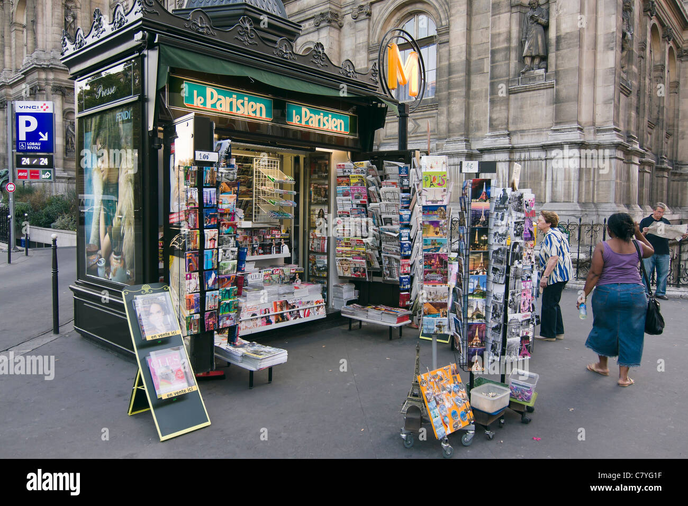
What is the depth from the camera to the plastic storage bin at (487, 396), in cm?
451.6
